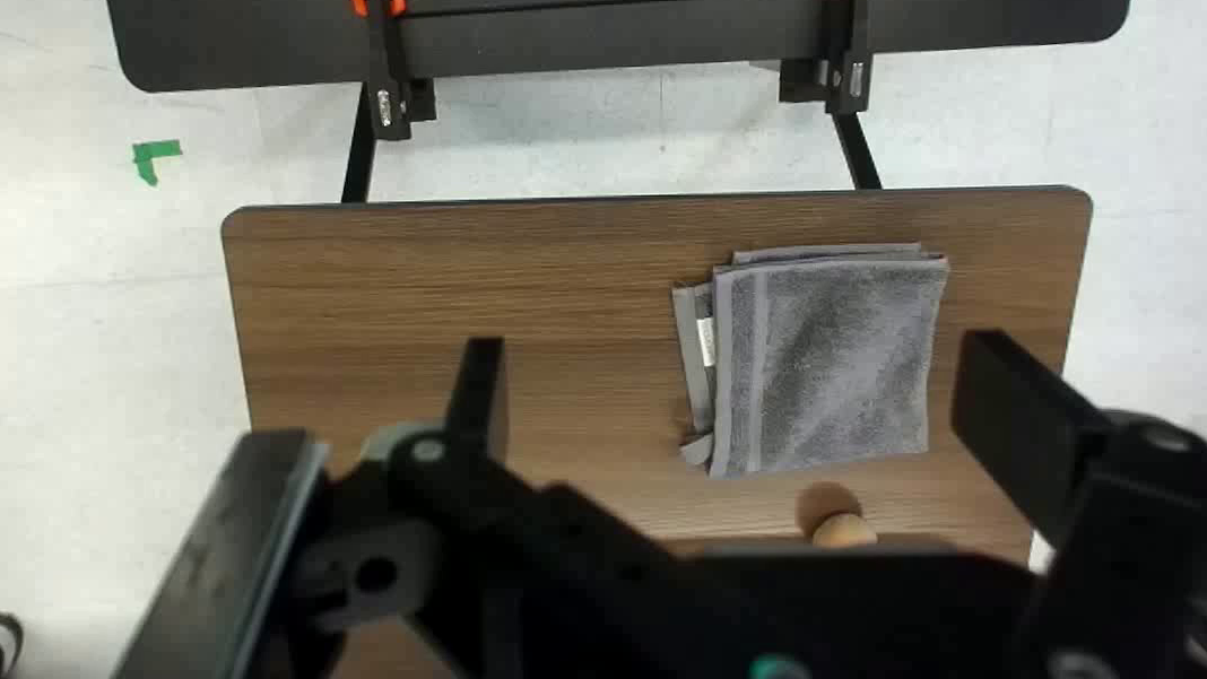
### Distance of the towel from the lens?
The camera is 59.8 cm from the towel.

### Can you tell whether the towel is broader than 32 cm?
No

